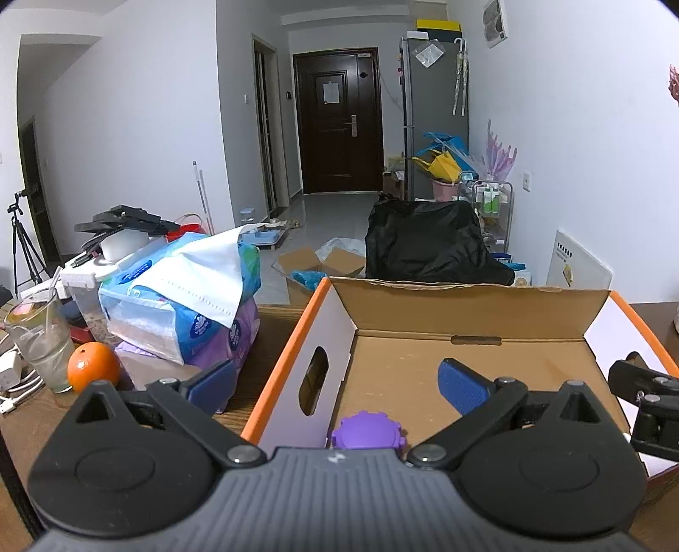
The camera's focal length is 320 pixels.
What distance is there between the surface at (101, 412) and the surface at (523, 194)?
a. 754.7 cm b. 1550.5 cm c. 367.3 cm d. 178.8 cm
d.
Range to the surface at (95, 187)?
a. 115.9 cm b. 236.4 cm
b.
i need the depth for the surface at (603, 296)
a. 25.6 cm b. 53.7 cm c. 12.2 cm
a.
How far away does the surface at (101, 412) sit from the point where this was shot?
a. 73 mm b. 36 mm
a.
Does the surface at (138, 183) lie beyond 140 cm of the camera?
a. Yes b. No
a.
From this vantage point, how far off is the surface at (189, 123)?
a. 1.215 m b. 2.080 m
b.
